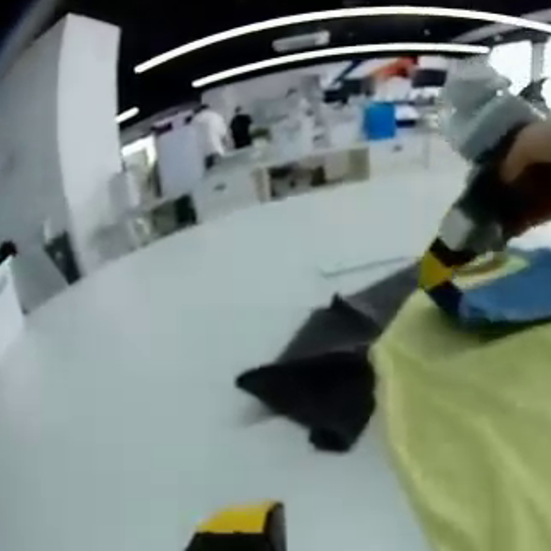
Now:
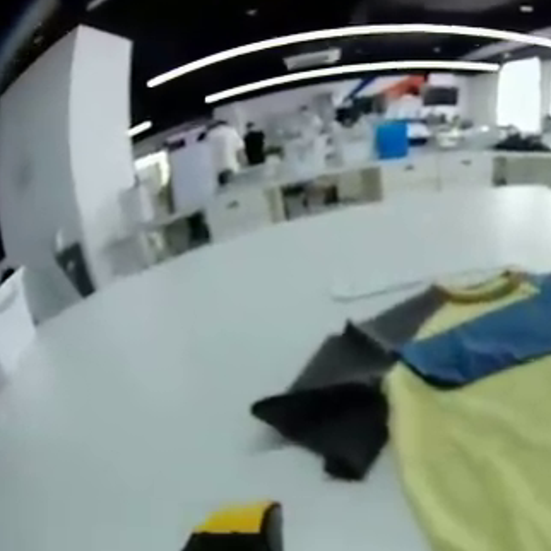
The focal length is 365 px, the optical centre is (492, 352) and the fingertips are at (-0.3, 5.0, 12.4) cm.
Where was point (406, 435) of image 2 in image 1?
[393, 405]
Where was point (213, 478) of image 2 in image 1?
[200, 453]
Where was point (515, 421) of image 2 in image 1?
[503, 391]
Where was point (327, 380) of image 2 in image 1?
[314, 351]
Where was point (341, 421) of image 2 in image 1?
[327, 392]
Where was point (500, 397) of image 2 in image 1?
[488, 368]
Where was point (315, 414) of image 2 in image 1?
[301, 386]
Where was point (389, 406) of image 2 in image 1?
[376, 376]
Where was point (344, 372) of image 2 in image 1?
[331, 343]
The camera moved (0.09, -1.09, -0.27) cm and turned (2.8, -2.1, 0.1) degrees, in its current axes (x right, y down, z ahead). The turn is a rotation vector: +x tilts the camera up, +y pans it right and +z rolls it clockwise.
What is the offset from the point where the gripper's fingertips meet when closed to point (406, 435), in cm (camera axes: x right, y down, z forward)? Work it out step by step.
Match in image 1: (393, 405)
Lens distortion: too large to triangulate
Depth by eye: about 28.0 cm
Right of the camera: about -6.9 cm
Down from the camera: about 6.6 cm
Offset = (right, down, depth) - fingertips = (-6.9, 6.6, 28.0) - (-0.3, 5.0, 12.4) = (-6.6, 1.6, 15.6) cm
Between the fingers? no
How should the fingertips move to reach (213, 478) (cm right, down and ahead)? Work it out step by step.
Match in image 1: (200, 453)
Lens distortion: too large to triangulate
Depth by eye: about 22.7 cm
Right of the camera: about -23.7 cm
Down from the camera: about 10.7 cm
Offset = (right, down, depth) - fingertips = (-23.7, 10.7, 22.7) - (-0.3, 5.0, 12.4) = (-23.4, 5.7, 10.3) cm
Between the fingers? no
